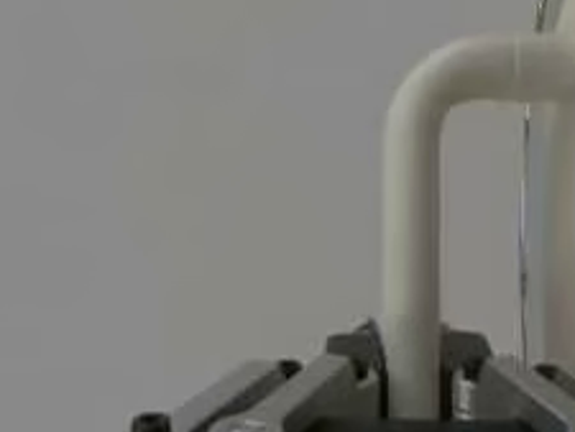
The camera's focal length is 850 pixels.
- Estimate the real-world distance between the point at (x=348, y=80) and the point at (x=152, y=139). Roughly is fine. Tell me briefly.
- Around 135 mm.
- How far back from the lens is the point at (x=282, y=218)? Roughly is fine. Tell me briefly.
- 552 mm or so.
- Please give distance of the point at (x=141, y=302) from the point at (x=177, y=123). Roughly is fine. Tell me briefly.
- They're about 118 mm apart.
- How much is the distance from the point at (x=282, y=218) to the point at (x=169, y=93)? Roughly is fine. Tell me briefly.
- They're about 111 mm apart.
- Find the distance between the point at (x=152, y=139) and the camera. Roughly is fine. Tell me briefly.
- That's 564 mm.
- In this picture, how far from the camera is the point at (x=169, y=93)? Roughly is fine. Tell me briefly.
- 562 mm from the camera.
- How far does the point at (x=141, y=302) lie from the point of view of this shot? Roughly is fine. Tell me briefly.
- Maybe 564 mm.
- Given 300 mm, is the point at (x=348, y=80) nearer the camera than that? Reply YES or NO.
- NO
